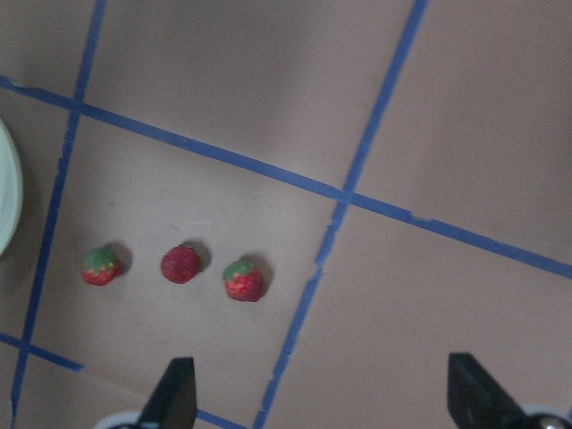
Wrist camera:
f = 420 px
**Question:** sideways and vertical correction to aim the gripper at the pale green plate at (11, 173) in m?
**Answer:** 0.251 m left / 0.073 m up

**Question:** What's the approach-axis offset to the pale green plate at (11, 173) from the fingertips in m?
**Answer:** 0.200 m

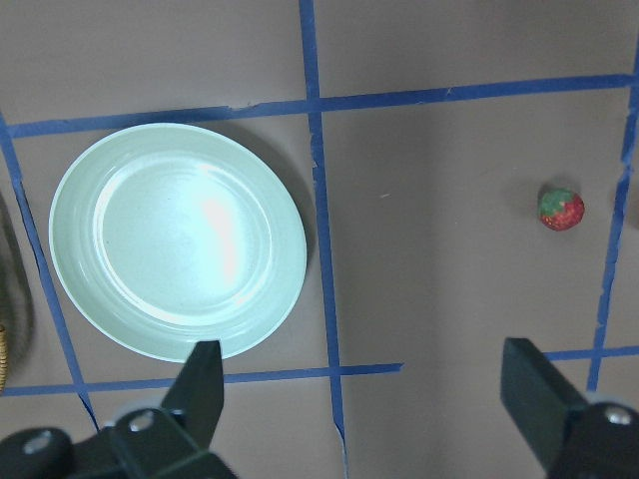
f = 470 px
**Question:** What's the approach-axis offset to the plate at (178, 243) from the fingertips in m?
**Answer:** 0.217 m

